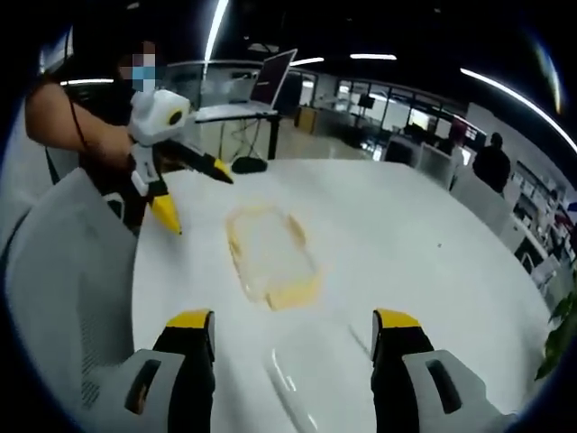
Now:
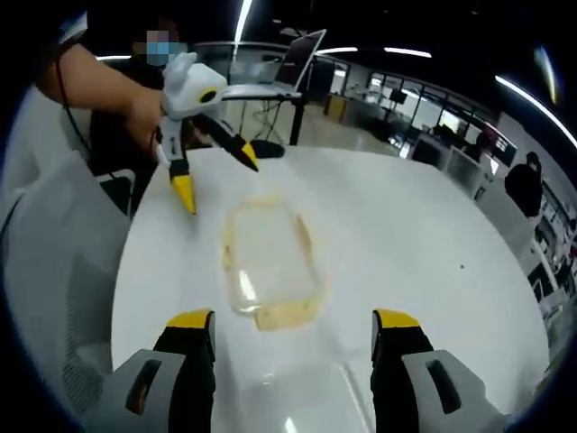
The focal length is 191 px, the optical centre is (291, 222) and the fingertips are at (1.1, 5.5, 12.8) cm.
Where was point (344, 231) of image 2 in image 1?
[331, 227]
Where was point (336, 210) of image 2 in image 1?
[321, 210]
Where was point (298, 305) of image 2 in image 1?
[300, 288]
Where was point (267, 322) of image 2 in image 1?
[277, 302]
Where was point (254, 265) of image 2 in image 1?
[258, 258]
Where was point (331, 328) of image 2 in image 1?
[331, 304]
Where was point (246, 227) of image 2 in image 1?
[246, 229]
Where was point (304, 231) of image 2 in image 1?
[297, 228]
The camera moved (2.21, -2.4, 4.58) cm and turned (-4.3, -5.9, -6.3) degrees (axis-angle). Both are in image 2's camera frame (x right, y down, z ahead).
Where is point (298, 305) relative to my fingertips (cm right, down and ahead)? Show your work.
In image 1: (300, 288)
Lens distortion: too large to triangulate
Estimated depth ≈ 19.8 cm
Right of the camera ≈ 0.8 cm
Down from the camera ≈ 9.3 cm
From the fingertips = (right, down, depth) - fingertips = (0.8, 9.3, 19.8) - (1.1, 5.5, 12.8) = (-0.3, 3.8, 7.0) cm
If I closed now, would that point be between the fingertips? no
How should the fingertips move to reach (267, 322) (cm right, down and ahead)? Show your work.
In image 1: (277, 302)
Lens distortion: too large to triangulate
Estimated depth ≈ 17.8 cm
Right of the camera ≈ -2.5 cm
Down from the camera ≈ 10.4 cm
From the fingertips = (right, down, depth) - fingertips = (-2.5, 10.4, 17.8) - (1.1, 5.5, 12.8) = (-3.6, 4.9, 5.0) cm
If I closed now, would that point be between the fingertips? no
